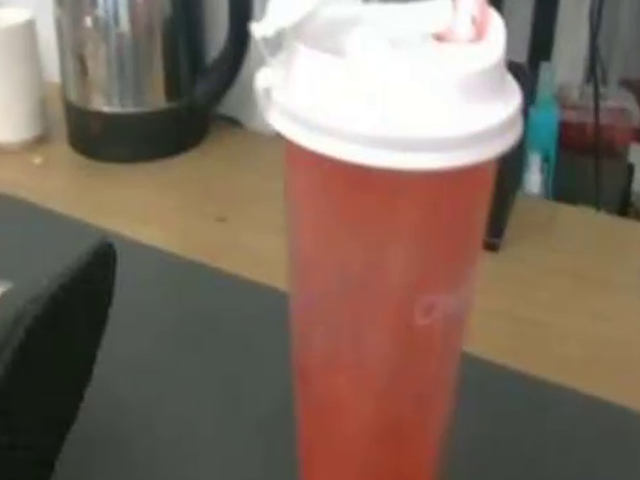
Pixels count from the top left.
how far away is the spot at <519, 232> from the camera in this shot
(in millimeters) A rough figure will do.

The spot at <519, 232> sits about 573 mm away.

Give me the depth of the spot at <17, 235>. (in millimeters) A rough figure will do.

It's 534 mm away.

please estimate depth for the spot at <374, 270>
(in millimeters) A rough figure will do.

207 mm.

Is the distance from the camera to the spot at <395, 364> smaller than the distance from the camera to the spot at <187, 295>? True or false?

True.

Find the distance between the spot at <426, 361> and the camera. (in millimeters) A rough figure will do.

About 227 mm.

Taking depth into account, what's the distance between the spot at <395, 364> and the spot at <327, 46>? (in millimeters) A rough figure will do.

Just about 86 mm.

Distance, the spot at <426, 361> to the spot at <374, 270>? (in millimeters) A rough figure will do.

Straight line: 38 mm.

